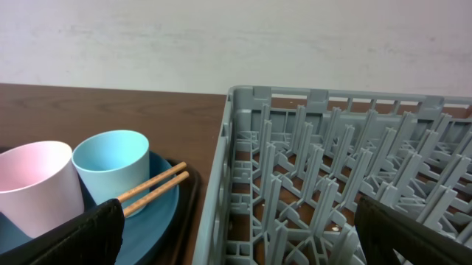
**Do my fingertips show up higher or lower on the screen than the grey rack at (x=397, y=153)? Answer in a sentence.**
In the picture, the fingertips appear lower than the grey rack at (x=397, y=153).

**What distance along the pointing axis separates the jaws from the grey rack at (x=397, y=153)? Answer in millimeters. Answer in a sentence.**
The fingertips would draw level with the grey rack at (x=397, y=153) after a forward move of 273 mm.

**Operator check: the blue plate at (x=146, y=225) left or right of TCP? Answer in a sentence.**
For alignment with the blue plate at (x=146, y=225), the direction of travel is left.

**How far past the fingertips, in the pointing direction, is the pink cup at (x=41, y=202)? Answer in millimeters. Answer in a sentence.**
The remaining forward travel before the fingers are even with the pink cup at (x=41, y=202) is 101 mm.

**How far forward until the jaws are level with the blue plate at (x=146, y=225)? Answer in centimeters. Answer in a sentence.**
Along the tool axis, the blue plate at (x=146, y=225) sits beyond the tool tip by 13.1 cm.

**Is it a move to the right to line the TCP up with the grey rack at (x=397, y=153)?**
yes

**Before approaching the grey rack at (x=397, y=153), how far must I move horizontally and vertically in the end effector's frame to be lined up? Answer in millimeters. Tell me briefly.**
Move the gripper 269 mm right and 126 mm down.

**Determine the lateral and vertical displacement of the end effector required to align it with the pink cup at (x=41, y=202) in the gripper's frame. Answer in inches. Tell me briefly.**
The gripper should go 7.1 in left and 3.2 in down.

